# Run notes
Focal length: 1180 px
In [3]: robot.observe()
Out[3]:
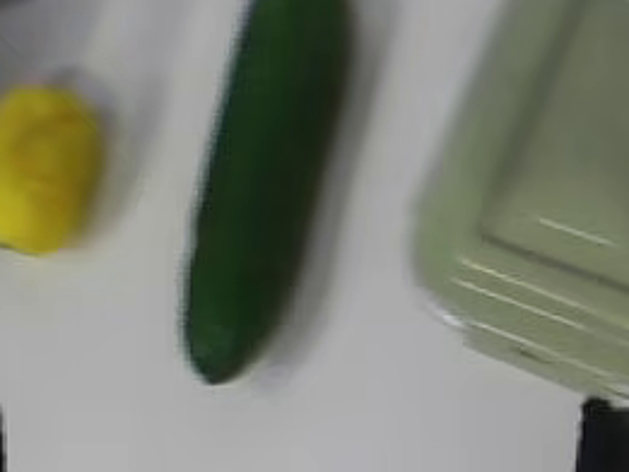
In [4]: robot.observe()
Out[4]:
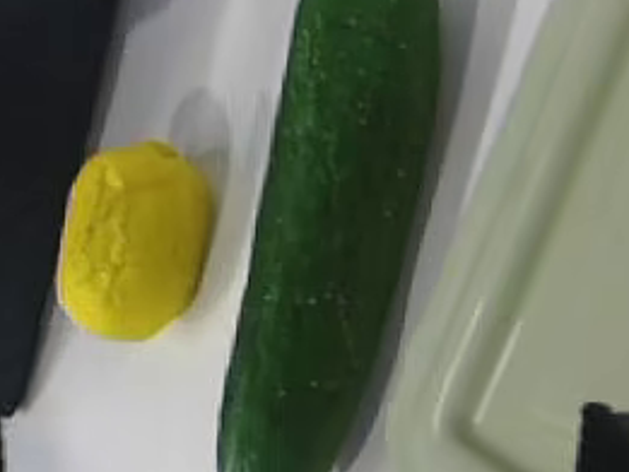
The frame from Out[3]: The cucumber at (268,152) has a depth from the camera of 16.5 inches.
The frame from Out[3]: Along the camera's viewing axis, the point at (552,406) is 15.4 inches out.
